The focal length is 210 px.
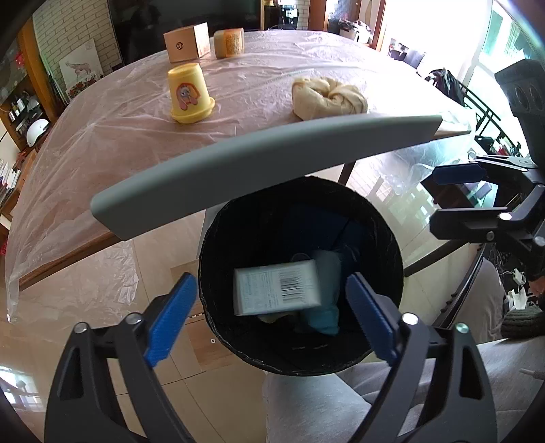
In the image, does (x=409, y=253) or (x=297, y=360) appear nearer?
(x=297, y=360)

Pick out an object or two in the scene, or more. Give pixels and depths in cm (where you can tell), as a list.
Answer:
- brown carton [186, 43]
- yellow cup [189, 94]: 12.0 cm
- bin [301, 361]: 18.8 cm
- grey bar [266, 170]: 11.6 cm
- tan tub [230, 43]
- crumpled cloth [329, 97]: 12.6 cm

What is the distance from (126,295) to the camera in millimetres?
333

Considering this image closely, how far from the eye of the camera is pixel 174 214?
113 millimetres

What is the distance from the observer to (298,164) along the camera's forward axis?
0.403 ft

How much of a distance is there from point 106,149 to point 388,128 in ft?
0.74

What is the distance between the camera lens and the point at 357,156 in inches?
5.50

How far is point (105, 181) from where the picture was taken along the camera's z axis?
0.11 metres

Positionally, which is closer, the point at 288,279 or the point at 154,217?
the point at 154,217

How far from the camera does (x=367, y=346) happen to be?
171mm

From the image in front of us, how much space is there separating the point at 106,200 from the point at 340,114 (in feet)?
0.49

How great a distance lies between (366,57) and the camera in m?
0.27

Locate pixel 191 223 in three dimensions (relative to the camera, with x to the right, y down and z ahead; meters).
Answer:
(-0.418, 0.000, 1.055)

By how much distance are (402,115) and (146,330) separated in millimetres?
208

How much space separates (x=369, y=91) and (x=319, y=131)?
0.14 m

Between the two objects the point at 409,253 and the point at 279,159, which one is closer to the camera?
the point at 279,159

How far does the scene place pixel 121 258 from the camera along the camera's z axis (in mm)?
363

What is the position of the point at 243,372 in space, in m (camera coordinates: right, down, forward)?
(-0.110, 0.610, 0.693)
